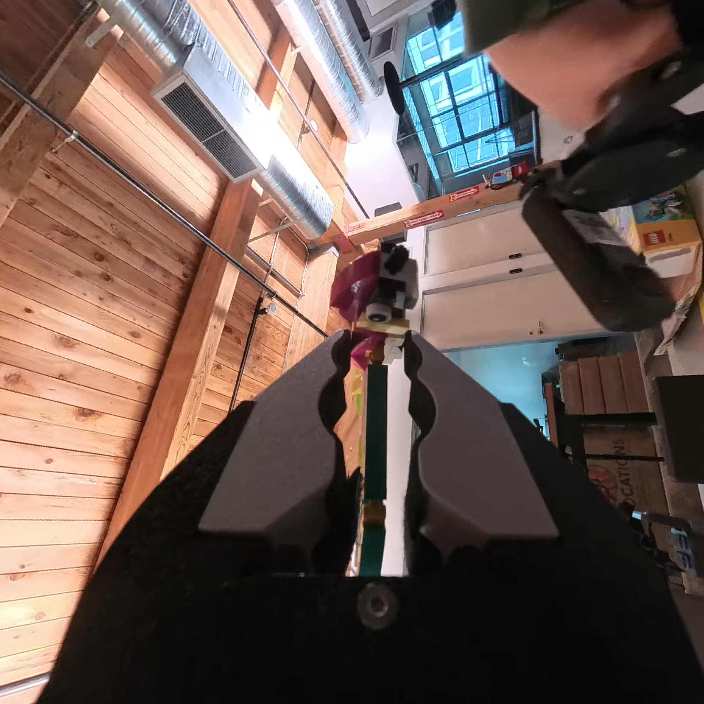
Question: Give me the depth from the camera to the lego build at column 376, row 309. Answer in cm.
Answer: About 10.1 centimetres.

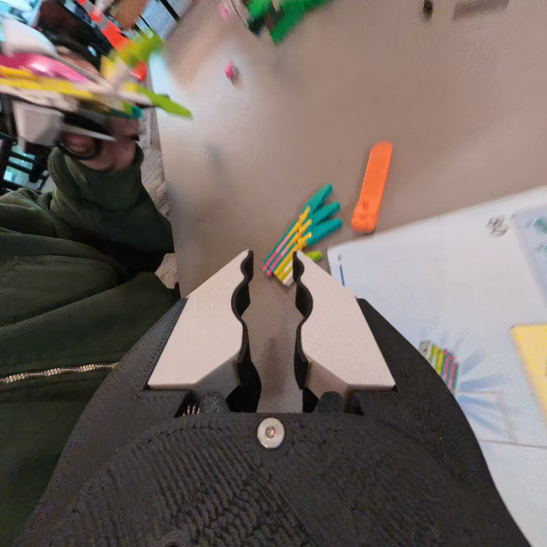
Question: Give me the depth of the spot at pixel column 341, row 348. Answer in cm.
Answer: About 7.4 centimetres.

